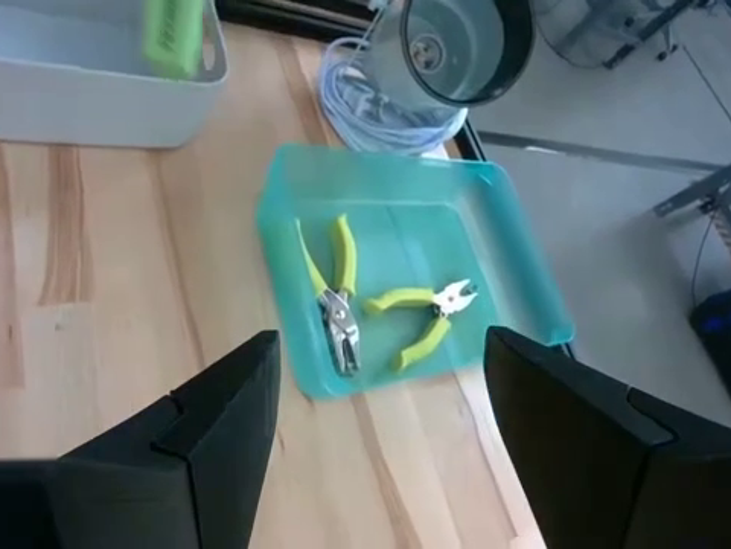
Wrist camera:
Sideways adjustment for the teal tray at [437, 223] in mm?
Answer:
83 mm right, roughly.
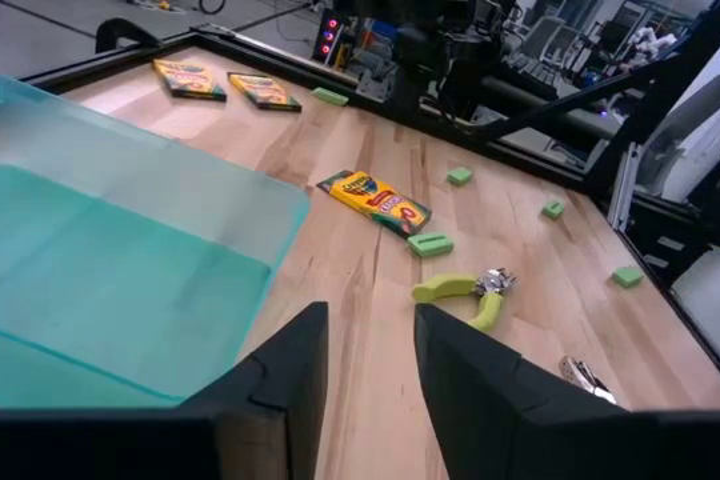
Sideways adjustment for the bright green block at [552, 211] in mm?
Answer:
227 mm right, roughly.
